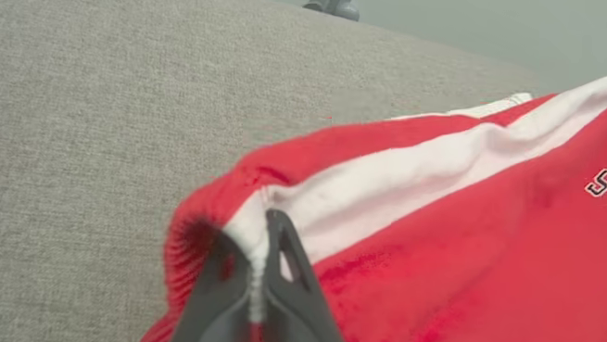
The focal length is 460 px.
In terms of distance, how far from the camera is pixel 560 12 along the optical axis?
772 mm

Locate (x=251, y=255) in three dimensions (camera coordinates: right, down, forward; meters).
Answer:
(-0.010, 0.016, 0.086)

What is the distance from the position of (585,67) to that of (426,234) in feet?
2.774

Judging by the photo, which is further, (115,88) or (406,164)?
(115,88)

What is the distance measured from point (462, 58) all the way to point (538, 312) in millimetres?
254

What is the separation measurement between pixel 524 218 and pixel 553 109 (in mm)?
64

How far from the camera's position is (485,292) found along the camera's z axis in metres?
0.188

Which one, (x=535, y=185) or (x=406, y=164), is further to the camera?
(x=535, y=185)

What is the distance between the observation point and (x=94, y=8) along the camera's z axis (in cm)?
24.5

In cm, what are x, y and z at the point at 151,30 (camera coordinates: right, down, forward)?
(-8.5, -7.9, 25.0)

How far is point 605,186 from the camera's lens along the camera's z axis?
0.262 m

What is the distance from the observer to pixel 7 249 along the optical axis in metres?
0.136

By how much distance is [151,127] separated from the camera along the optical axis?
196 mm

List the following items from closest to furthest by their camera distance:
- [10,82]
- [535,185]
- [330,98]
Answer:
[10,82], [535,185], [330,98]

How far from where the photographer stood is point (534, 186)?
0.752 feet

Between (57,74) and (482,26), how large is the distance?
717mm

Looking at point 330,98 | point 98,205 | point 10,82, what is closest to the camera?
point 98,205

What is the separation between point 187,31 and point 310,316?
8.90 inches

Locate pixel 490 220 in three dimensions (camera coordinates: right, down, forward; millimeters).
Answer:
(77, 21, 199)

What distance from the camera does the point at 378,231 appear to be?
16.0 centimetres

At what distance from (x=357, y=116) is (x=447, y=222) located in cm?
9.6

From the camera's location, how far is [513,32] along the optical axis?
2.586 ft
